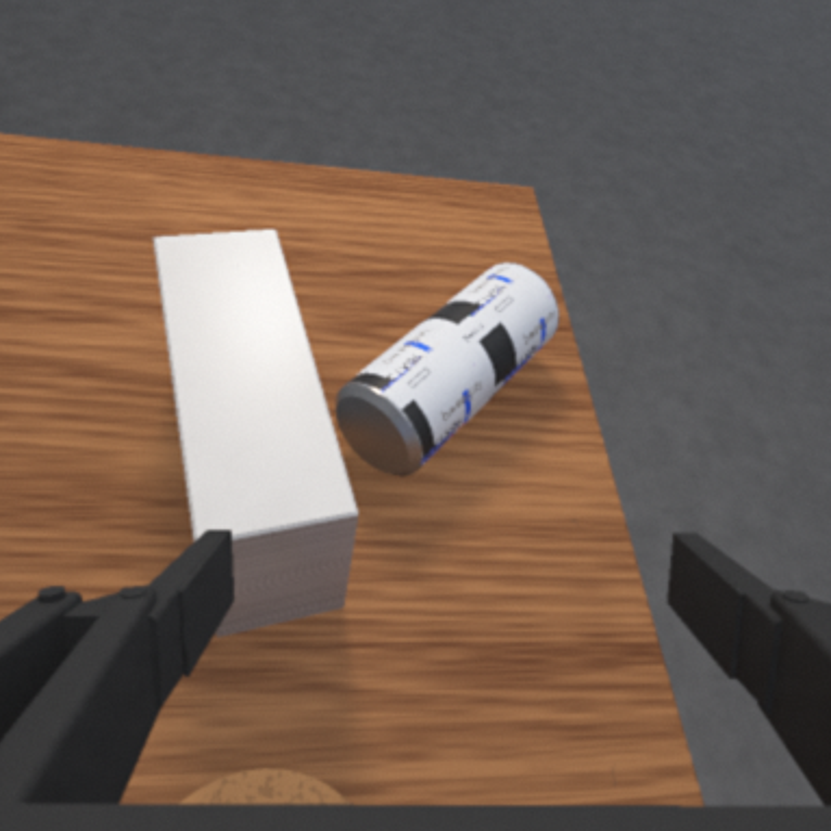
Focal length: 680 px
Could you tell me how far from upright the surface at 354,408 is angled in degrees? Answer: 1 degree.
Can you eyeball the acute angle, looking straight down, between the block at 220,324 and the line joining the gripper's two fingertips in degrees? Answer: 72 degrees.
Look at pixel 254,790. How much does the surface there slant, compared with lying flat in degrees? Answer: 0 degrees.
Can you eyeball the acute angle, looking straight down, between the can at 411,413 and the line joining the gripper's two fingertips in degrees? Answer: 52 degrees.
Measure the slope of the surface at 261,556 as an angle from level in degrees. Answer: 90 degrees.
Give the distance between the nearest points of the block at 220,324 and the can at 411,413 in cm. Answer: 1.6 centimeters.
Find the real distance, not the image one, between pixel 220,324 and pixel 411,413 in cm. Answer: 8.9 centimeters.
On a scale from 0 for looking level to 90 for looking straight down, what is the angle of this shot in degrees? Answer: 51 degrees.
